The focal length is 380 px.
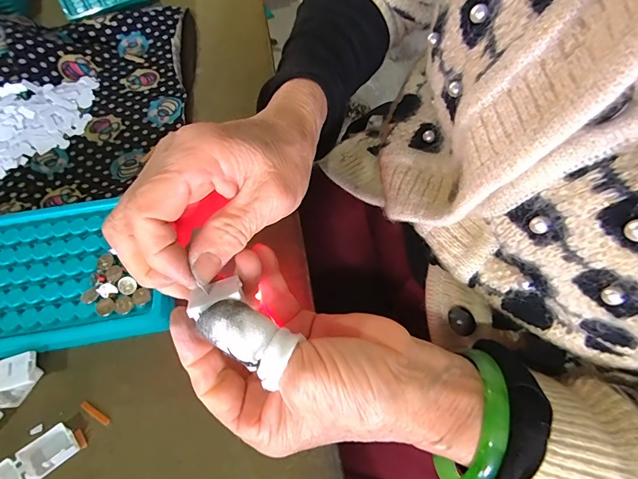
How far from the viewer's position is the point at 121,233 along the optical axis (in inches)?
6.97

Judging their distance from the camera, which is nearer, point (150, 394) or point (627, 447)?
point (627, 447)

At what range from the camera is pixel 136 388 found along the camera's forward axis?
24.2cm

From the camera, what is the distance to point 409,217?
23.2 centimetres

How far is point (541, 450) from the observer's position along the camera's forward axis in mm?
176

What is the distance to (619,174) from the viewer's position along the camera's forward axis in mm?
142

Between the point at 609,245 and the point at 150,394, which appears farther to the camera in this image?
the point at 150,394

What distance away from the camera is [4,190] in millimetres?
306

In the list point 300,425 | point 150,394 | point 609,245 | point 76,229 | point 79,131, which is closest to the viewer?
point 609,245

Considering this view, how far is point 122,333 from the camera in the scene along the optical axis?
0.803 ft

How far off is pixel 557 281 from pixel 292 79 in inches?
7.34

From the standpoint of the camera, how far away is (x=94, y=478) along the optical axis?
22.1 centimetres

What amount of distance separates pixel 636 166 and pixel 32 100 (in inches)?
17.22

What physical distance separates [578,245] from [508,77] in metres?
0.08

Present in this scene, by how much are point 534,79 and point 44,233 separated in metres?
0.31

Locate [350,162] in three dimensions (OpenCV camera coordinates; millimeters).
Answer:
(33, -80, 393)

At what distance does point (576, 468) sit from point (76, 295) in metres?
0.30

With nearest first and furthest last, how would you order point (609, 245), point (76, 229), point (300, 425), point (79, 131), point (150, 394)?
point (609, 245) → point (300, 425) → point (150, 394) → point (76, 229) → point (79, 131)

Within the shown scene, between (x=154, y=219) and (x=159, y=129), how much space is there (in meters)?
0.20

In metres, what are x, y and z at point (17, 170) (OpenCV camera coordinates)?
(-0.252, -0.058, 0.313)

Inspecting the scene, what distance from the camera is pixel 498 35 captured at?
0.551ft

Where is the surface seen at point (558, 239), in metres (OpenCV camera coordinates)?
(0.105, 0.000, 0.165)

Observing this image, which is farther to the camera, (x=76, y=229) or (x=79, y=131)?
(x=79, y=131)
